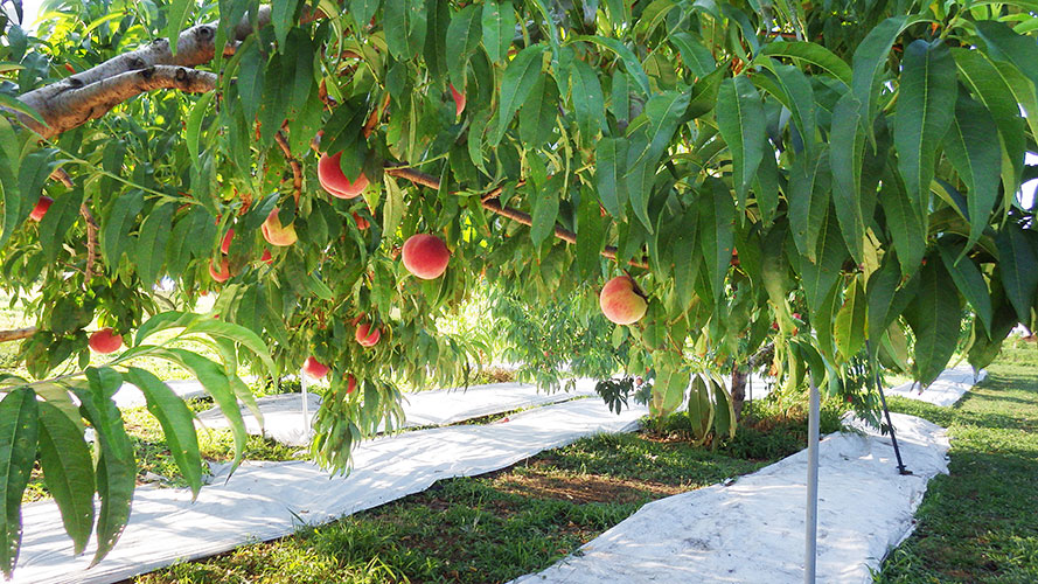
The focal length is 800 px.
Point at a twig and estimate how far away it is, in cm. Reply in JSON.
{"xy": [502, 209], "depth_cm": 110.5}
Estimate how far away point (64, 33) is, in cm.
150.2
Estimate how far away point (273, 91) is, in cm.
92.5
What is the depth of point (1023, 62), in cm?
76.2
